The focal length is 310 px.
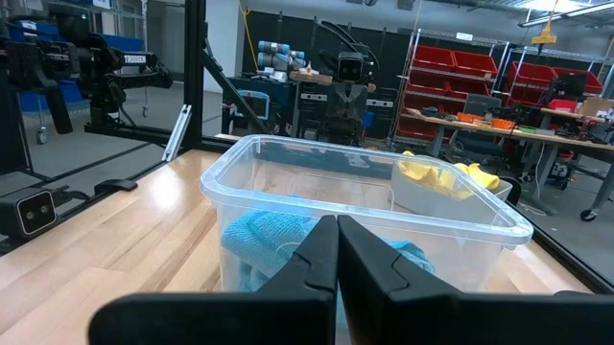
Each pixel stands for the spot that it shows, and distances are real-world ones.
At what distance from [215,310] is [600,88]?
202.43 inches

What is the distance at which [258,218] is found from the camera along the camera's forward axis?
0.237 meters

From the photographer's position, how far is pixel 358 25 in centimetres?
433.9

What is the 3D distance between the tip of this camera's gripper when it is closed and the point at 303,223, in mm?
122

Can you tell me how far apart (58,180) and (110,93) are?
6.791ft

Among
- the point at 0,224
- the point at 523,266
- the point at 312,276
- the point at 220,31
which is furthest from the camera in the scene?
the point at 220,31

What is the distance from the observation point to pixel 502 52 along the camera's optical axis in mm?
3925

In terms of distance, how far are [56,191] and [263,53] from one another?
8.076 ft

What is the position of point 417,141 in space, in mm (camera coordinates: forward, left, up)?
(3679, -1291, 384)

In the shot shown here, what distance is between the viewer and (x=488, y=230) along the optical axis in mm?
215

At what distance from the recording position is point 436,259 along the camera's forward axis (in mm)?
231

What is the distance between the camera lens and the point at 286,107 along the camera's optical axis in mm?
2701

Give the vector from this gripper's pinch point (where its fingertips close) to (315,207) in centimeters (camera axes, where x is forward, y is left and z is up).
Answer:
(10.3, 0.6, -0.4)

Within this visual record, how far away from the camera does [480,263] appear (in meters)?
0.233

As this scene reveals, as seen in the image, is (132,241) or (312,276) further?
(132,241)

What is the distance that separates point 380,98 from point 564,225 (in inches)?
122.69

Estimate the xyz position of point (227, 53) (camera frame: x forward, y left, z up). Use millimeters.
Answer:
(4439, 1154, 1726)

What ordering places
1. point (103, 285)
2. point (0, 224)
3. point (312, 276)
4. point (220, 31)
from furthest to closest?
1. point (220, 31)
2. point (0, 224)
3. point (103, 285)
4. point (312, 276)

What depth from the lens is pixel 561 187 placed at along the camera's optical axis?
3.665 meters

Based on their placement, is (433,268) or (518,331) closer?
(518,331)

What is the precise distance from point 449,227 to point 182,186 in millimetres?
476

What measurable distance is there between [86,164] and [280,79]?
5.869 ft

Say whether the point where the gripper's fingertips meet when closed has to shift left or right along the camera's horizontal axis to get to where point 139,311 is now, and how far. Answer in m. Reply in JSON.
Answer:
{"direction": "left", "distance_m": 0.030}

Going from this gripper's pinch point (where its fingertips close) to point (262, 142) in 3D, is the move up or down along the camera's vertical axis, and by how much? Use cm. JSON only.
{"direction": "up", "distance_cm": 5.6}

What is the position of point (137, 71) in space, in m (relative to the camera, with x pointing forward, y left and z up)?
(0.882, 0.487, 0.292)

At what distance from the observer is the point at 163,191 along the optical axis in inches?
21.00

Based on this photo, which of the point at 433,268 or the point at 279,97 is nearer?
the point at 433,268
